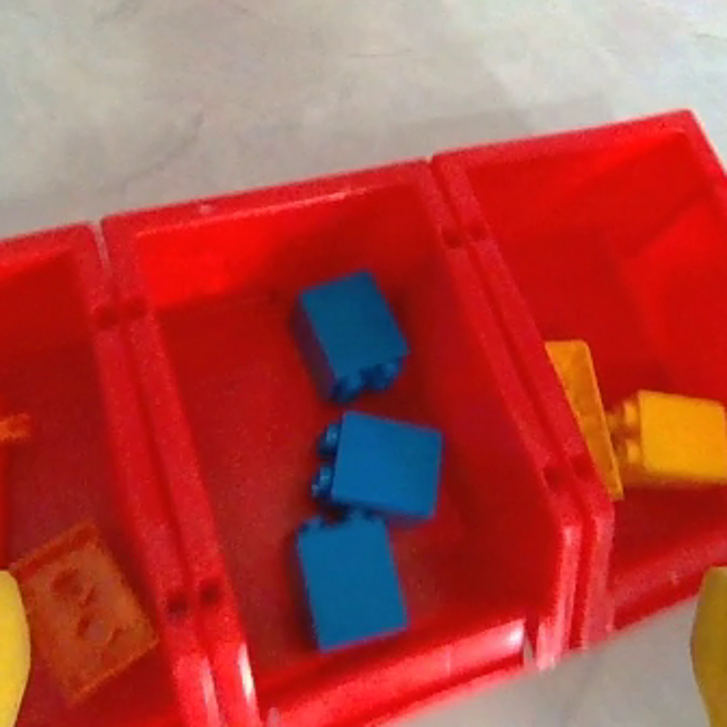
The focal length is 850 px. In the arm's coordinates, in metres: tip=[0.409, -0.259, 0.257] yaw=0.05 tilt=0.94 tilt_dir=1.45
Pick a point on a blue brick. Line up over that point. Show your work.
Blue brick: at (347, 554)
Spot straight below the gripper: (223, 683)
Gap right in the image ≈ 0.043 m
Gap up in the image ≈ 0.042 m
Image right, in the arm's axes = (cos(yaw), sin(yaw)) = (cos(0.05), sin(0.05)) = (0.999, 0.050)
Image up, in the arm's axes = (-sin(yaw), cos(yaw)) = (-0.050, 0.999)
Move = gap right × image right + gap up × image up = 0.043 × (0.999, 0.050) + 0.042 × (-0.050, 0.999) = (0.041, 0.044) m
New position = tip + move = (0.409, -0.259) + (0.041, 0.044) = (0.450, -0.215) m
Distance to move = √(0.041² + 0.044²) = 0.060 m
Lined up before the move (within 0.02 m)? 0.060 ≥ 0.02, so no
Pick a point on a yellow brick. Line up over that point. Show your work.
Yellow brick: at (669, 435)
Spot straight below the gripper: (223, 683)
Gap right in the image ≈ 0.173 m
Gap up in the image ≈ 0.091 m
Image right, in the arm's axes = (cos(yaw), sin(yaw)) = (cos(0.05), sin(0.05)) = (0.999, 0.050)
Image up, in the arm's axes = (-sin(yaw), cos(yaw)) = (-0.050, 0.999)
Move = gap right × image right + gap up × image up = 0.173 × (0.999, 0.050) + 0.091 × (-0.050, 0.999) = (0.168, 0.100) m
New position = tip + move = (0.409, -0.259) + (0.168, 0.100) = (0.577, -0.159) m
Distance to move = √(0.168² + 0.100²) = 0.196 m
Lined up before the move (within 0.02 m)? 0.196 ≥ 0.02, so no
